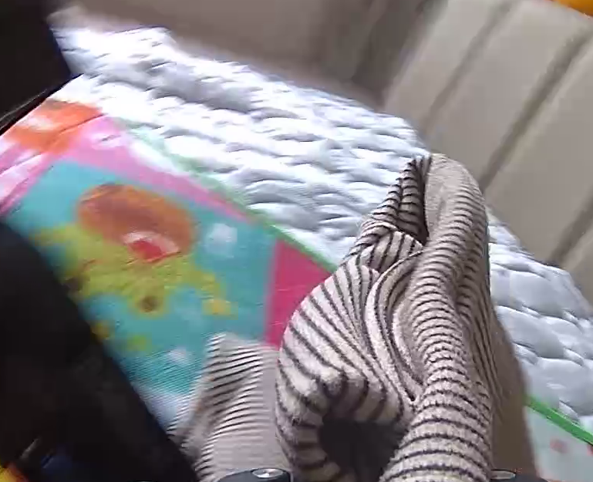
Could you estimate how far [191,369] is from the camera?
0.917 feet

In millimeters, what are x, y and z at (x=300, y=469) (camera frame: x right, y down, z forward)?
(0, 45, 108)

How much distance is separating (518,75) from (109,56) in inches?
22.04

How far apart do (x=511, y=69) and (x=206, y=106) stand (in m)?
0.463

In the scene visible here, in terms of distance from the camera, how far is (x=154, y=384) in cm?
26.1

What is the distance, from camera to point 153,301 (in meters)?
0.311

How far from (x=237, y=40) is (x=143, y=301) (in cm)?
152.0

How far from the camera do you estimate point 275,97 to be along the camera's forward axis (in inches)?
28.53

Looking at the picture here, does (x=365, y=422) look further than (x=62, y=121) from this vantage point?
No

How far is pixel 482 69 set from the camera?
2.763ft

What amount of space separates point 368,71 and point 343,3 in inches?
9.45

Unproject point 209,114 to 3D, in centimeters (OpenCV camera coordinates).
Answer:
(-9.1, -13.1, 58.2)

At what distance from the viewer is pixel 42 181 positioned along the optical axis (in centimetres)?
35.4

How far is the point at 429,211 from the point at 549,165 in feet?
2.027

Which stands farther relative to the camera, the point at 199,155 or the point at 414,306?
the point at 199,155

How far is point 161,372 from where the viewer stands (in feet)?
0.886

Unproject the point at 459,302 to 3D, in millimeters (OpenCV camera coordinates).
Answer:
(40, 15, 137)

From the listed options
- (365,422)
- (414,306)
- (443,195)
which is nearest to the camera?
(365,422)

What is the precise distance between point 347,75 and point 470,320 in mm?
1751

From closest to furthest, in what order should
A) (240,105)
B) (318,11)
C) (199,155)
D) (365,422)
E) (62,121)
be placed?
1. (365,422)
2. (62,121)
3. (199,155)
4. (240,105)
5. (318,11)

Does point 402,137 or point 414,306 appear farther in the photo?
point 402,137

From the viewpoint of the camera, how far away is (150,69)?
2.085 feet

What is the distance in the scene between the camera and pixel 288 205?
19.20 inches
